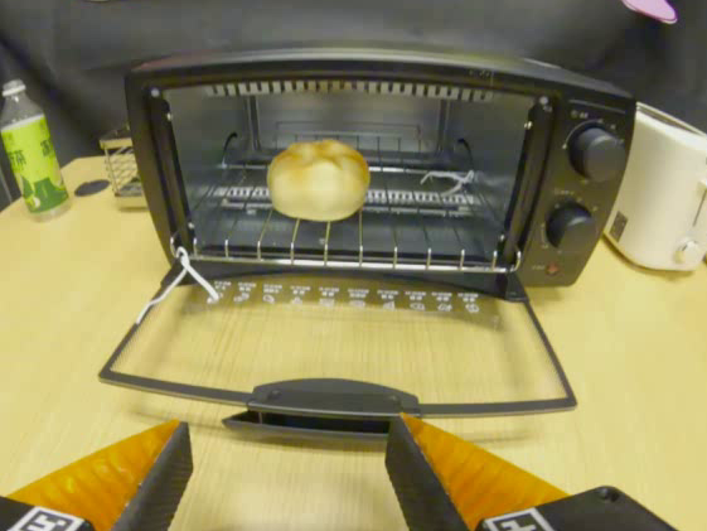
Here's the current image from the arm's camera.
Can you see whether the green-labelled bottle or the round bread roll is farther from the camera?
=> green-labelled bottle
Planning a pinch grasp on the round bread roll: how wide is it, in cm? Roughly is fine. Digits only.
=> 7
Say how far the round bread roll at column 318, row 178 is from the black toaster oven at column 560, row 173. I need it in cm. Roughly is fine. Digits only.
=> 16
